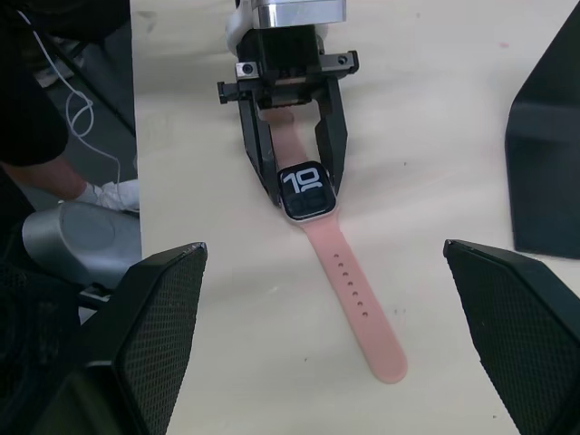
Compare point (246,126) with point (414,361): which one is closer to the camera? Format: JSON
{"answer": "point (414,361)"}
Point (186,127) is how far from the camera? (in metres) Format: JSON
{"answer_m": 0.287}
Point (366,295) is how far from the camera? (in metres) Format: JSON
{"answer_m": 0.212}
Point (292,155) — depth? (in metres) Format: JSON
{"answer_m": 0.259}
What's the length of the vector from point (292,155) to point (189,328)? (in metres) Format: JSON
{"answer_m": 0.189}
